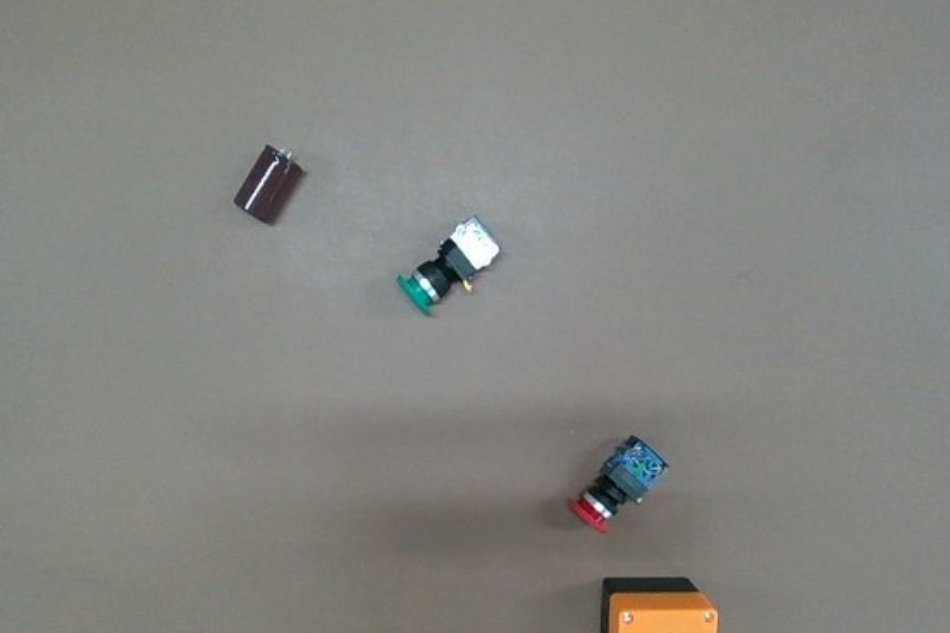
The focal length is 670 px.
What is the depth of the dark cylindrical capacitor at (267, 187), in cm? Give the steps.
Real size ≈ 5.4 cm
Endpoints: (251, 215), (288, 153)
Size in the image = √((288 - 251)² + (215 - 153)²) = 72 px
Depth = focal length × real size / size in the image = 670 × 5.4 / 72 = 50.3 cm
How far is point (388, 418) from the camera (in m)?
0.553
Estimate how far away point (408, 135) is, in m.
0.514
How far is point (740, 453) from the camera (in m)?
0.556
